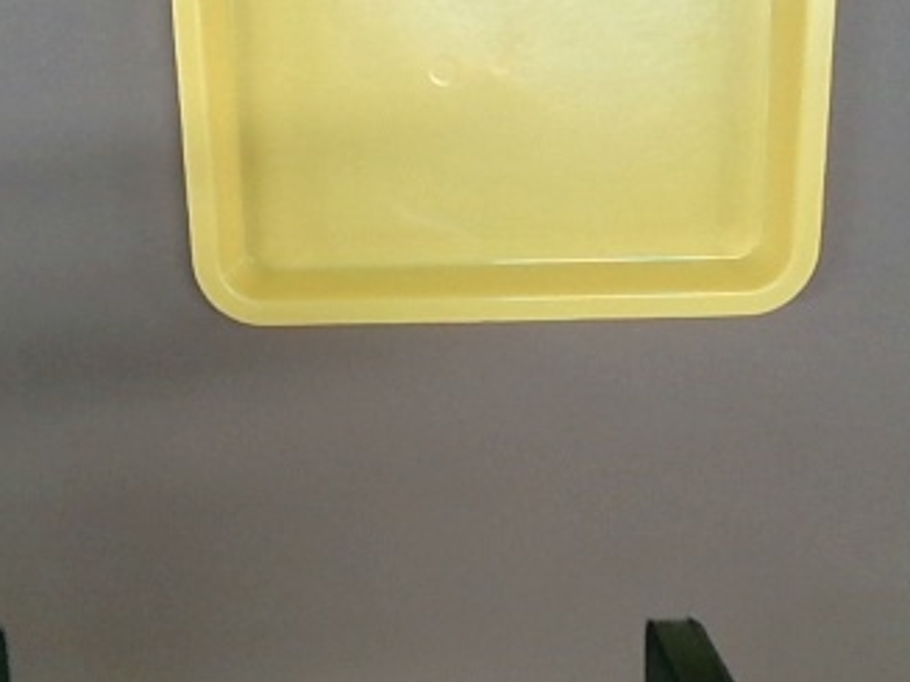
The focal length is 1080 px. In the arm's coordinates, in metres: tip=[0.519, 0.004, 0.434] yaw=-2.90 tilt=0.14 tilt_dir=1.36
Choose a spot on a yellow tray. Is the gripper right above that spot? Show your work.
Yellow tray: at (510, 43)
Where the gripper would land: (421, 169)
Gap right in the picture ≈ 0.048 m
Gap up in the picture ≈ 0.068 m
Picture right, in the arm's axes = (cos(yaw), sin(yaw)) = (cos(-2.90), sin(-2.90)) = (-0.971, -0.239)
Picture up, in the arm's axes = (-sin(yaw), cos(yaw)) = (0.239, -0.971)
Move = gap right · picture right + gap up · picture up = 0.048 · (-0.971, -0.239) + 0.068 · (0.239, -0.971) = (-0.030, -0.077) m
New position = tip + move = (0.519, 0.004) + (-0.030, -0.077) = (0.489, -0.073) m
Distance to move = √((-0.030)² + (-0.077)²) = 0.083 m
Lined up (within 0.02 m)? 0.083 ≥ 0.02, so no
